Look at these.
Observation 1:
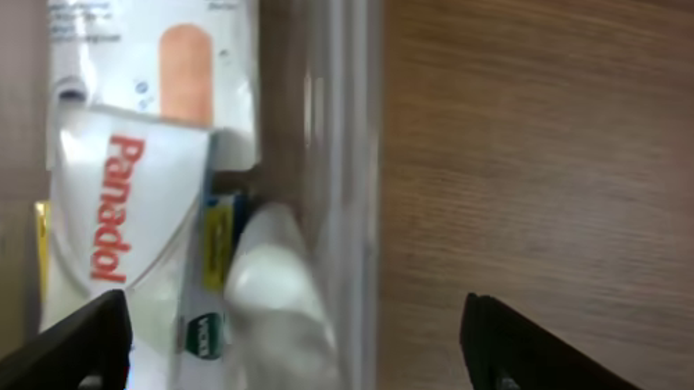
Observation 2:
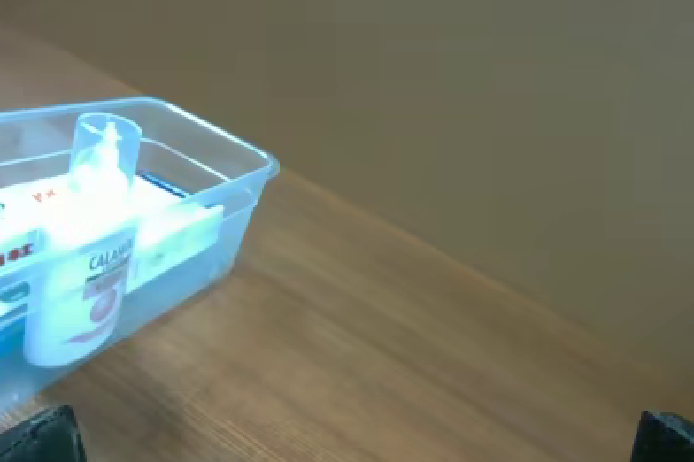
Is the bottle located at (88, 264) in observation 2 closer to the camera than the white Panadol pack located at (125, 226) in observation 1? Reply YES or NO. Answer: NO
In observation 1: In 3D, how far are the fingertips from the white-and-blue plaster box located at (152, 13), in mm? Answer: 120 mm
